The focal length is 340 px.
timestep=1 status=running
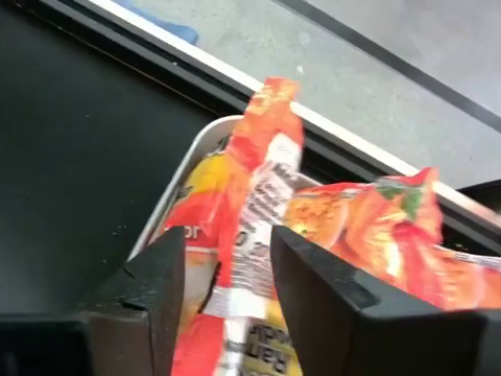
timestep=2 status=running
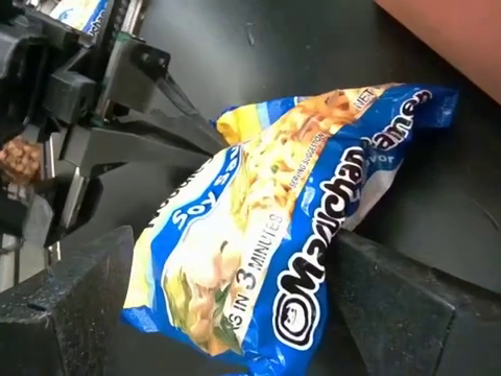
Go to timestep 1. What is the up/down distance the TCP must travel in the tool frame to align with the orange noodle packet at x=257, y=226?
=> 8mm up
